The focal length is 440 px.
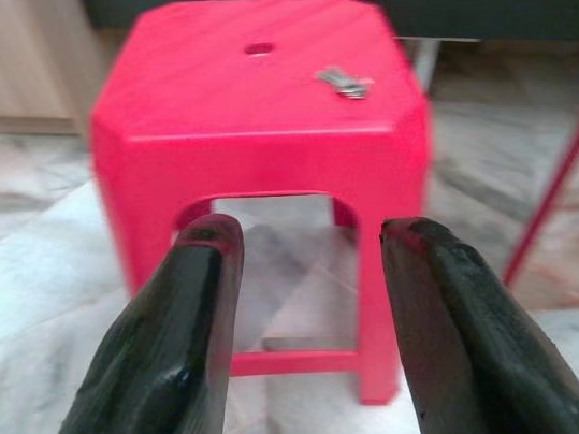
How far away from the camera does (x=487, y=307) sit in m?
0.06

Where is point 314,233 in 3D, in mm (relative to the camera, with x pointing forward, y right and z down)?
(833, 47, 33)

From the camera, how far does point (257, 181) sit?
32.4cm

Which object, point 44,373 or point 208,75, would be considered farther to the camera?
point 44,373

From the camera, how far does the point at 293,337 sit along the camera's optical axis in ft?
2.23

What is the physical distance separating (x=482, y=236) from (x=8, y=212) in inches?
37.58

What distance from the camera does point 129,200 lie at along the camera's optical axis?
0.33m

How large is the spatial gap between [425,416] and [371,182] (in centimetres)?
26.3

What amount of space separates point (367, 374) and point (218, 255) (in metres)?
0.51

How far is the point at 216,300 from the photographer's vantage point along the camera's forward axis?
0.212ft

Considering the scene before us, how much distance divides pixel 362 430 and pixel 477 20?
0.80 m

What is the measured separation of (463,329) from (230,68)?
33.4cm

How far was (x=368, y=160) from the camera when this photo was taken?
1.037 ft

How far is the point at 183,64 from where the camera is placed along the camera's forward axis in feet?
1.19

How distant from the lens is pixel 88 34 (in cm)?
97.0

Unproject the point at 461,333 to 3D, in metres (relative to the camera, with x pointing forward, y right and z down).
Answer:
(0.061, 0.024, 0.017)

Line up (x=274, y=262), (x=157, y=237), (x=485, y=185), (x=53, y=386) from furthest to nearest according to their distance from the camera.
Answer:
(x=485, y=185) → (x=274, y=262) → (x=53, y=386) → (x=157, y=237)

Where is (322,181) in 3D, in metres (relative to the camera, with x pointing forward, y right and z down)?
(0.326, 0.025, -0.027)

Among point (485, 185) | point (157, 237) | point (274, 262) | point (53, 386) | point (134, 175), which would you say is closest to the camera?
point (134, 175)

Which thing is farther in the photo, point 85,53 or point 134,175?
point 85,53

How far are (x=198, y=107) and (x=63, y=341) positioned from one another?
0.55 meters

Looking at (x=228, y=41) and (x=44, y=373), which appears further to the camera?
(x=44, y=373)

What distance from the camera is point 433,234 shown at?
80 mm
